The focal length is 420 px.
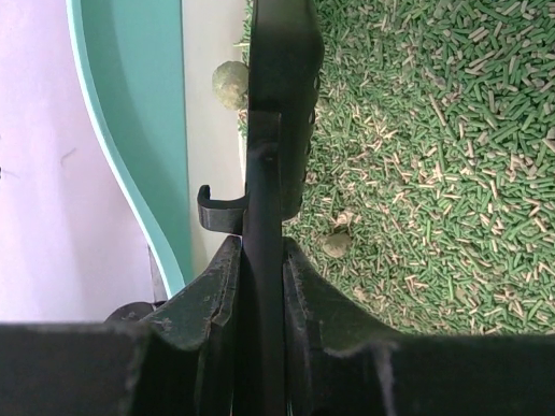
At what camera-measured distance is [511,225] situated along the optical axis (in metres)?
0.18

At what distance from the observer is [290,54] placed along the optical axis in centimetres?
14.6

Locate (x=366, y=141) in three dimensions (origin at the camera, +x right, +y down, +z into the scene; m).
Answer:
(0.053, -0.040, 0.251)

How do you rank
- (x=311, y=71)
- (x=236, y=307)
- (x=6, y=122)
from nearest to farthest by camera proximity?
1. (x=236, y=307)
2. (x=311, y=71)
3. (x=6, y=122)

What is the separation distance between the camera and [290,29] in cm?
14.5

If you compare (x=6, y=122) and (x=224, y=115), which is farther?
(x=6, y=122)

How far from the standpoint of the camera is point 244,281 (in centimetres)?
11.4

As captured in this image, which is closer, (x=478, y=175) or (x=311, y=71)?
(x=311, y=71)

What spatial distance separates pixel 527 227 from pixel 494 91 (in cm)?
5.8

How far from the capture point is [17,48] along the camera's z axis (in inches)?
22.61

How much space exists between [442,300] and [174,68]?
20.5cm

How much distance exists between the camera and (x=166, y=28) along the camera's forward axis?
24.2 cm

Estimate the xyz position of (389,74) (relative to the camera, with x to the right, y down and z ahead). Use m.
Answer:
(0.060, -0.071, 0.223)

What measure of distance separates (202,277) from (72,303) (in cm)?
74.1

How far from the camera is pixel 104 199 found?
28.23 inches

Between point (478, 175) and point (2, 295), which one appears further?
point (2, 295)

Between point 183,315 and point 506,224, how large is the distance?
15.4 centimetres

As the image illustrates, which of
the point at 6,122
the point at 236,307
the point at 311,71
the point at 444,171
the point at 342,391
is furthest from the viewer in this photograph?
the point at 6,122

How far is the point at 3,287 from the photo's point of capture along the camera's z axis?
2.189 ft

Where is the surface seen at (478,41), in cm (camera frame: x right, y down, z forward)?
(8.6, -7.2, 17.9)

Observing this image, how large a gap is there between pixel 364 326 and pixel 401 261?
17.7 cm

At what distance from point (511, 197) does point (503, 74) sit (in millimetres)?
51

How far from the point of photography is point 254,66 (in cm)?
14.5
